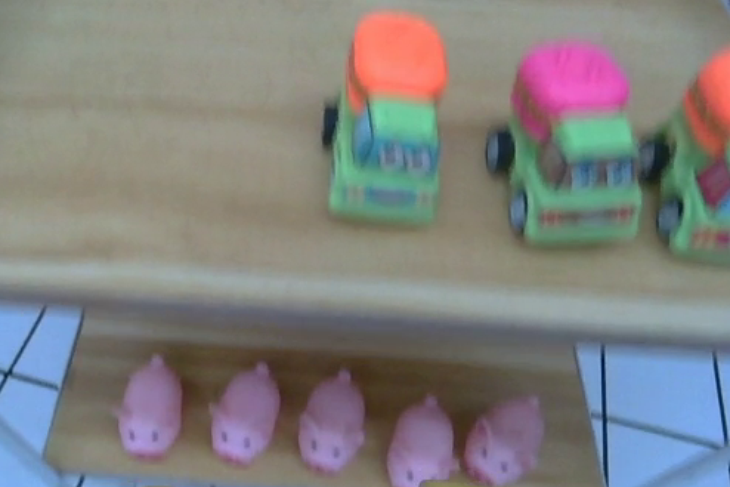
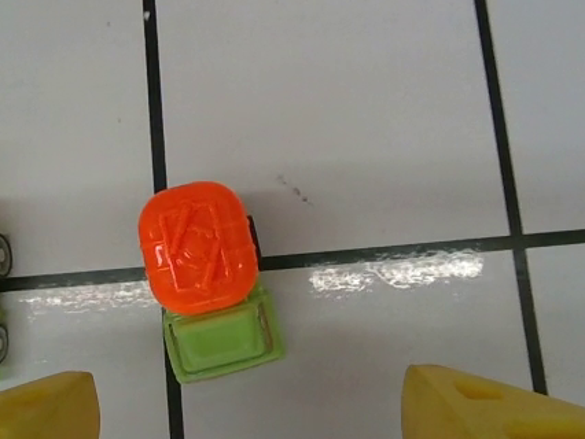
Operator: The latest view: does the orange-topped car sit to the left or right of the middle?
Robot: left
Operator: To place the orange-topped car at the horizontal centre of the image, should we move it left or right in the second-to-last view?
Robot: left
